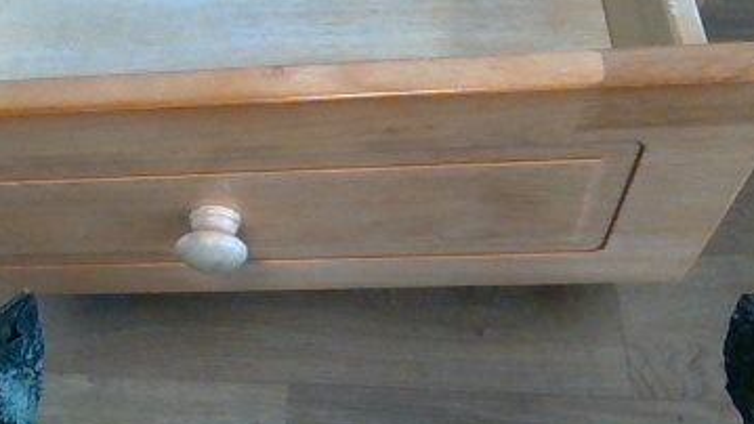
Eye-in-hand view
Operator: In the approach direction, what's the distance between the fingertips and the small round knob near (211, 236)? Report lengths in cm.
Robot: Around 16.4 cm.
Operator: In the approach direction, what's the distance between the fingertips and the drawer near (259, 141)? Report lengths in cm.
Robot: Around 15.0 cm.
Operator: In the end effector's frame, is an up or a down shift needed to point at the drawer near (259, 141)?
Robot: Down.
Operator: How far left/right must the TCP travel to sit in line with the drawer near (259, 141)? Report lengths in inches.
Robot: Left: 0.8 in.
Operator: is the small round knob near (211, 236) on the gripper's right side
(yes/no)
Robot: No.
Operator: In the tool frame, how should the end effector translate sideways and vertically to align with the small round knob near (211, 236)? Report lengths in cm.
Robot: Left: 4.0 cm, then down: 11.4 cm.
